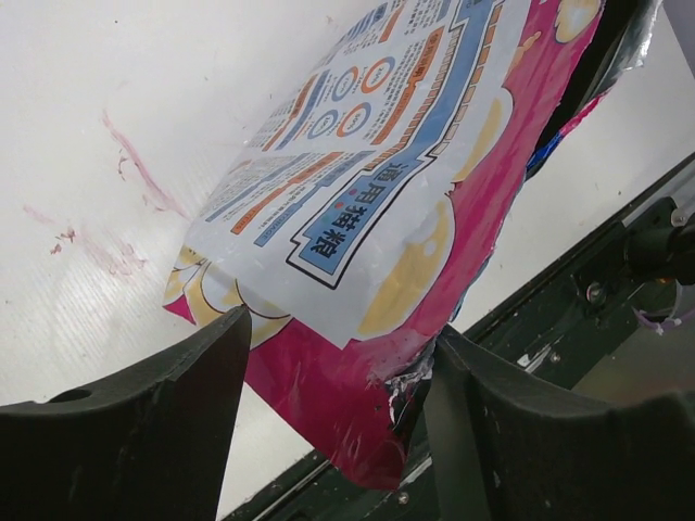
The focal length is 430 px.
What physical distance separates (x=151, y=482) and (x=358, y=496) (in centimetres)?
40.1

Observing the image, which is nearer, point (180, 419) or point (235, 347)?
point (180, 419)

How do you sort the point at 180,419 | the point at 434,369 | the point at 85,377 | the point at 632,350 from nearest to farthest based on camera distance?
1. the point at 180,419
2. the point at 434,369
3. the point at 85,377
4. the point at 632,350

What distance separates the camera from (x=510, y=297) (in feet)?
1.63

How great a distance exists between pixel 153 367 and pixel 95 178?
0.34 metres

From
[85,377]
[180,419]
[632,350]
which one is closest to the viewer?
[180,419]

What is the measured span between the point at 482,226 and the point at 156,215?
33.5 cm

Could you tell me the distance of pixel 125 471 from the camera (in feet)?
0.23

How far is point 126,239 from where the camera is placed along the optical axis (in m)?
0.37

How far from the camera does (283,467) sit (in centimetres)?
40.6

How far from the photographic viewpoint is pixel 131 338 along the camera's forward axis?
0.37 m

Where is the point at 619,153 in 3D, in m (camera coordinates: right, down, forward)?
(0.356, -0.148, 0.557)

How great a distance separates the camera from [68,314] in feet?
1.17

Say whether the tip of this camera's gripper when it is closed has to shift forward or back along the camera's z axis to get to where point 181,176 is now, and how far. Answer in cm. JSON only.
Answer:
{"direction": "forward", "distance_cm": 23.9}

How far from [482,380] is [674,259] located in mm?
511

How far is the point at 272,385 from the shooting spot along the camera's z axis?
0.504 ft

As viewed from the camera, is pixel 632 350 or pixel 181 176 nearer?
pixel 181 176

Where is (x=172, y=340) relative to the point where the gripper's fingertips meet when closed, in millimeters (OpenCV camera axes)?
(-154, 48, 231)

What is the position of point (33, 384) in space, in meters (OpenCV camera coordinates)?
(-0.261, 0.098, 0.346)

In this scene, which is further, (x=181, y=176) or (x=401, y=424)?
(x=181, y=176)

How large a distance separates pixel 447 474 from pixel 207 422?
0.06 metres

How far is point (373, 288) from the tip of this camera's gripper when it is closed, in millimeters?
24

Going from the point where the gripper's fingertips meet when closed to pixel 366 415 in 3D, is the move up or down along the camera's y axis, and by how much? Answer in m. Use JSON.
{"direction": "down", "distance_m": 0.027}

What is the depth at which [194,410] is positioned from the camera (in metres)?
0.10

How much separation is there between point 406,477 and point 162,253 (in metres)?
0.33

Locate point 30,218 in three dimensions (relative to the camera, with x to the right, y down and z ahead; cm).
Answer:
(-26.6, -3.9, 35.0)

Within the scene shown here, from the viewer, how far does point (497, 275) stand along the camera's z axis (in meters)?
0.49
